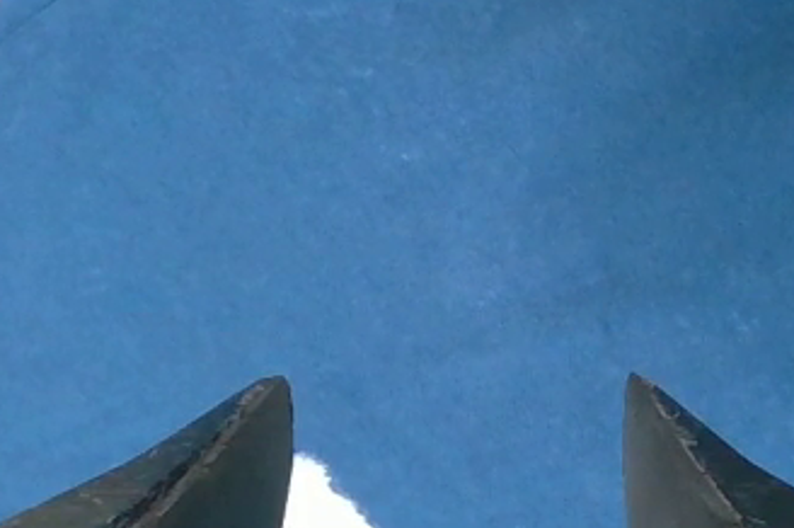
Only counting the approach direction, the navy cloth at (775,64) is forward of the fingertip plane by 8.3 centimeters.
To line up with the navy cloth, the gripper must shift right.
